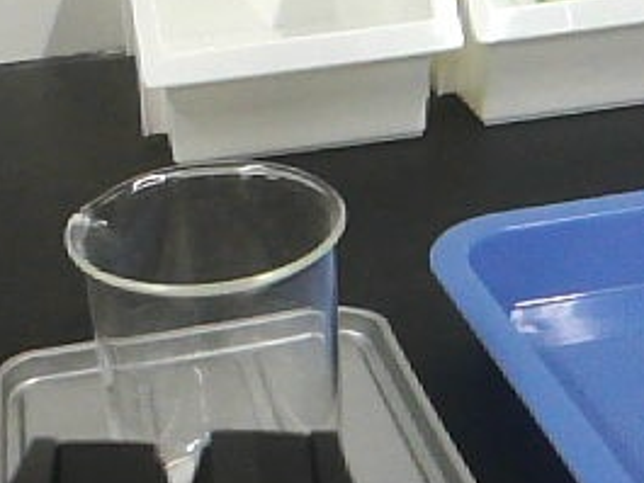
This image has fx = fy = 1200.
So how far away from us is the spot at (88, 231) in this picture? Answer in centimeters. 33.9 centimeters
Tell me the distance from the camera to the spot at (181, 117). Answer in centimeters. 58.6 centimeters
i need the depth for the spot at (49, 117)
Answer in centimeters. 67.8 centimeters
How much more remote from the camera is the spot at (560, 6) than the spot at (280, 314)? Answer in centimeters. 27.9 centimeters
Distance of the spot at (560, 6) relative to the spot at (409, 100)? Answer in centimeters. 8.3 centimeters
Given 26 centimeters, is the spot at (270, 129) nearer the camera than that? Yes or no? no
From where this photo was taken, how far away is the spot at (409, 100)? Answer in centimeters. 60.9 centimeters
